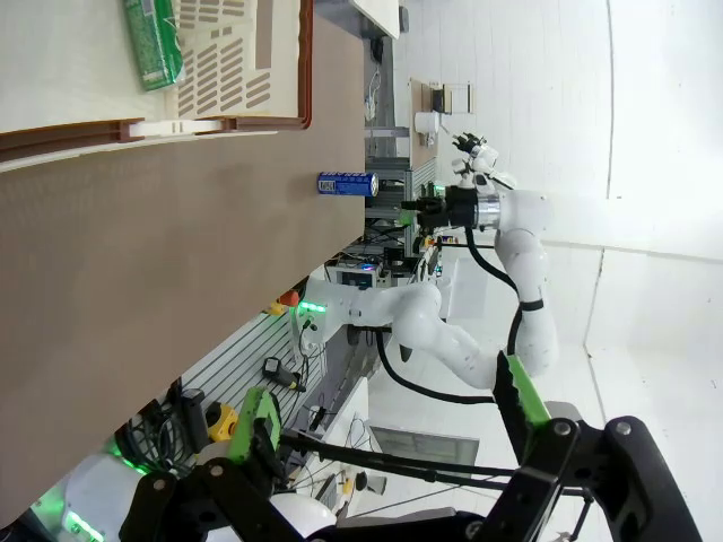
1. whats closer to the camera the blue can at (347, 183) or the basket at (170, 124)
the basket
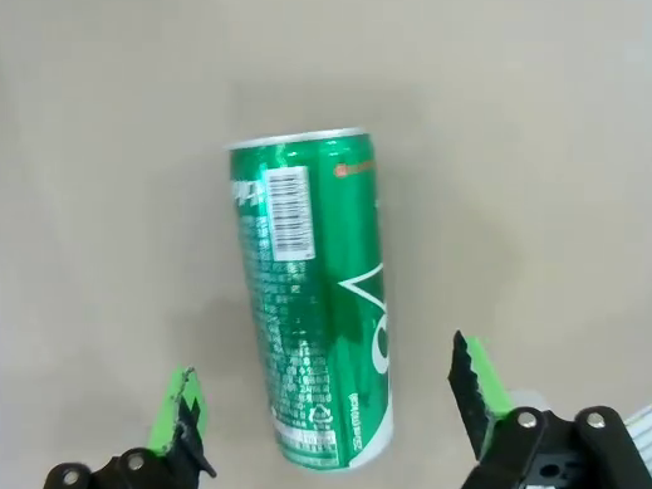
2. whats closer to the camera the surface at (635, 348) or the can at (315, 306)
the can at (315, 306)
